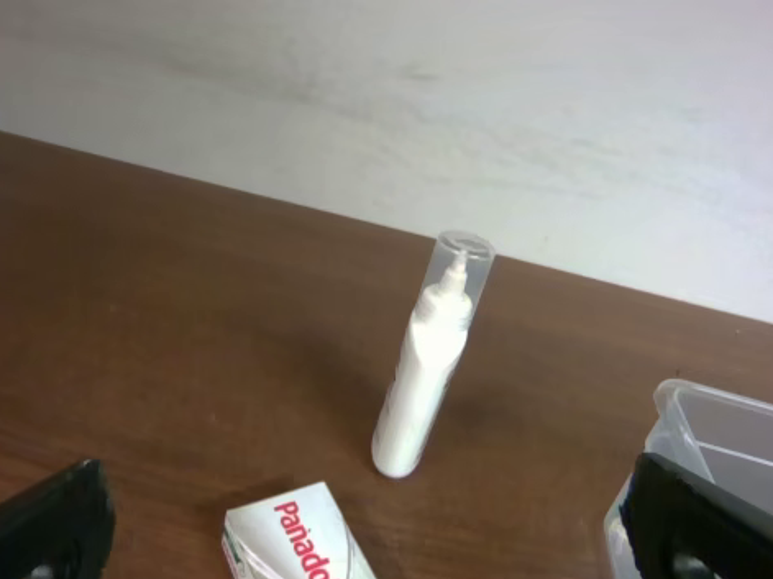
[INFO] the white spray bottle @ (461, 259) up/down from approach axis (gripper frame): Down 0.025 m.
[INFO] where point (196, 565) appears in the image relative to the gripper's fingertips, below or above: Below.
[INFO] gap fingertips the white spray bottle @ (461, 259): 0.175 m.
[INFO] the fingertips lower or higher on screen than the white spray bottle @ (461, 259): Lower.
